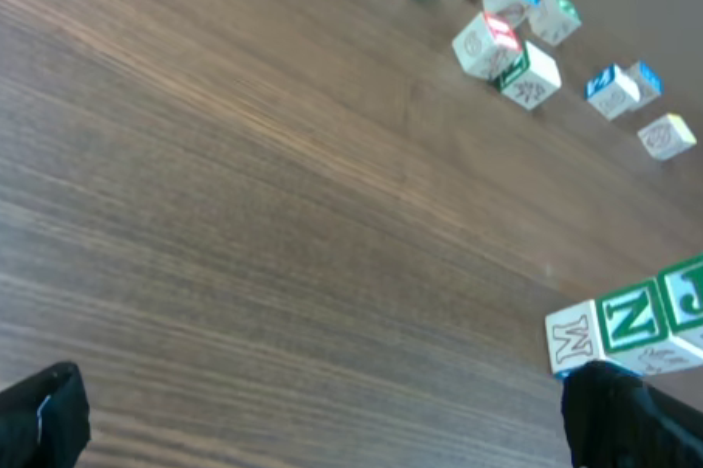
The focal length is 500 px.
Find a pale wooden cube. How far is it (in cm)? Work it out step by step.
Location: (668, 138)
Opposite edges: (656, 119), (676, 154)
Apparent span = √((676 - 656)² + (154 - 119)²) = 40 px
Real span ≈ 3.7 cm
Distance = focal length · real span / apparent span = 500 · 3.7 / 40 = 46.2 cm
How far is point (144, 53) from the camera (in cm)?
20.8
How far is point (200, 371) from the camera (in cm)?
15.9
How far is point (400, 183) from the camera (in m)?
0.254
